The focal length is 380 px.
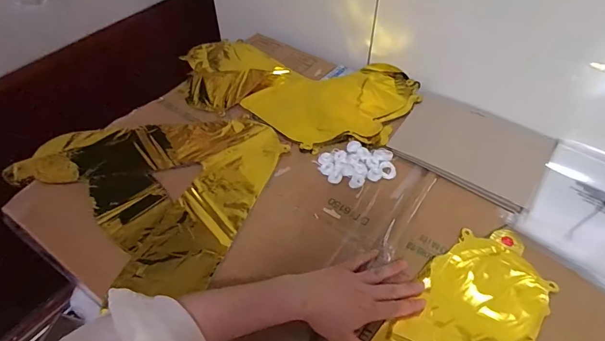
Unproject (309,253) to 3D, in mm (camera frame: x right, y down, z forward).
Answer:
(9, 107, 495)

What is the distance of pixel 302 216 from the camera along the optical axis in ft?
1.725

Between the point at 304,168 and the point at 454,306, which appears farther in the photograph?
the point at 304,168

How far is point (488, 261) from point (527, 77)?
1.020ft

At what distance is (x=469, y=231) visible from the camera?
1.673 feet

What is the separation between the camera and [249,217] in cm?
52.5

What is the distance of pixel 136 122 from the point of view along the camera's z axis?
644mm

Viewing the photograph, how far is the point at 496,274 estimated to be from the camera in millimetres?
475

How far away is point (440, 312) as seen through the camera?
1.462 ft

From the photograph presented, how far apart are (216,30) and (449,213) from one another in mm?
779

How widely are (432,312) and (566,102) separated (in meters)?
0.392

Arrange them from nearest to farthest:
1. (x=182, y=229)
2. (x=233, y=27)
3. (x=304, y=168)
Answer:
(x=182, y=229)
(x=304, y=168)
(x=233, y=27)

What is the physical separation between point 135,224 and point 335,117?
351mm

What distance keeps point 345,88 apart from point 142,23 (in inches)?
21.79

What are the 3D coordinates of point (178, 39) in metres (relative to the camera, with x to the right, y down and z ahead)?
(-0.323, -0.341, 1.002)

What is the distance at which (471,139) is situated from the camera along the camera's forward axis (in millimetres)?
681

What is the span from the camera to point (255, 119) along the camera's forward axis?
655mm

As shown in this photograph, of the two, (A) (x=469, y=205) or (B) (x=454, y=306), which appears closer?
(B) (x=454, y=306)

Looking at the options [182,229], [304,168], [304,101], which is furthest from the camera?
[304,101]

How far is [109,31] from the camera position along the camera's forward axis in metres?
0.900

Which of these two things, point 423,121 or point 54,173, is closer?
point 54,173

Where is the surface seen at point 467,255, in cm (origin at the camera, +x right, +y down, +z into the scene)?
(21.0, 10.8, 49.2)

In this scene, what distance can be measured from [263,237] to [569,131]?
0.494 metres
